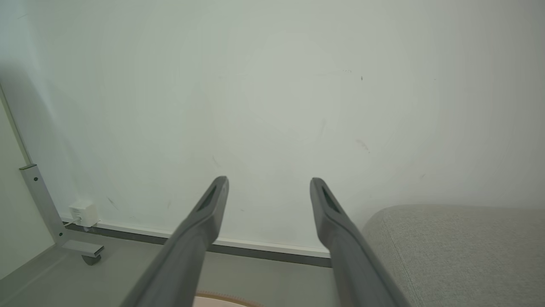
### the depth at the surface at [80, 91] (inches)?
It's 26.1in away.

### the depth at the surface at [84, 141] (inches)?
It's 28.9in away.

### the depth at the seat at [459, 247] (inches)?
It's 12.3in away.

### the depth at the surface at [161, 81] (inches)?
It's 23.4in away.

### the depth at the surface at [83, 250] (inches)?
It's 28.2in away.

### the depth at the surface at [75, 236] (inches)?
It's 34.3in away.

